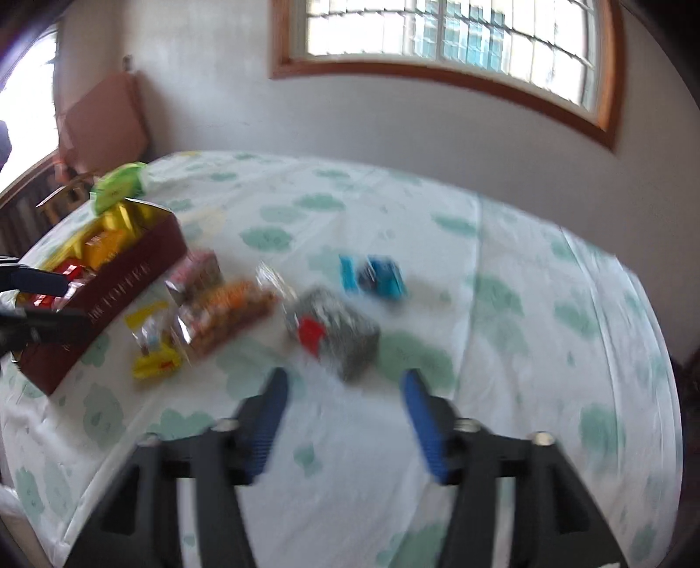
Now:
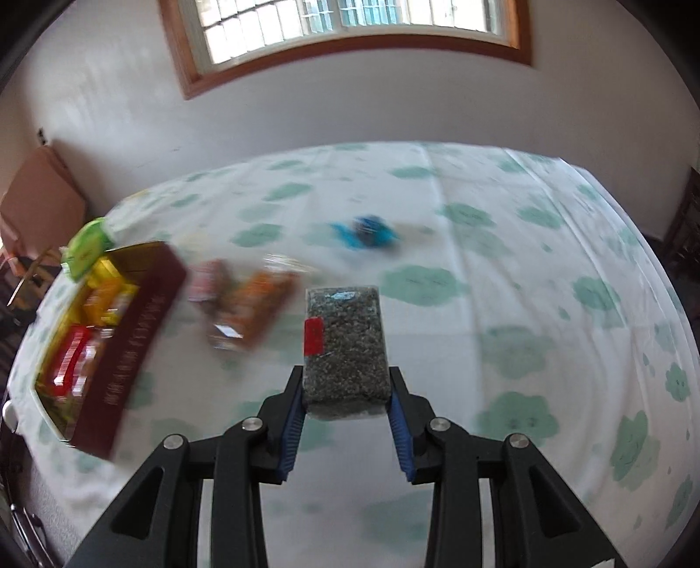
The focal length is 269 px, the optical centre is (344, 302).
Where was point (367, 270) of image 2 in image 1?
hidden
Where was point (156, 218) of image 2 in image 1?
[191, 183]
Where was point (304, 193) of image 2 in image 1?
[334, 210]
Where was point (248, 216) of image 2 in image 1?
[268, 215]
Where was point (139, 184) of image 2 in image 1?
[200, 143]
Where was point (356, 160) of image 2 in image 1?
[404, 193]
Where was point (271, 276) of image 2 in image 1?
[249, 290]
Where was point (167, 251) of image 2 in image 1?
[173, 223]
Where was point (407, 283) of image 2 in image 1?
[394, 353]
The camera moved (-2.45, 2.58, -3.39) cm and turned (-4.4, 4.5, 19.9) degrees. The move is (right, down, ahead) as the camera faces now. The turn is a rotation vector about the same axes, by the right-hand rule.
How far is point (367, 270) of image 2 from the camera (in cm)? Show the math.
Same point in image 1: hidden, so can't triangulate
Depth by eye ≈ 23.3 cm
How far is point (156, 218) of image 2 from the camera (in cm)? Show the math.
Same point in image 1: (191, 183)
Lens distortion: too large to triangulate
Depth by eye ≈ 40.5 cm
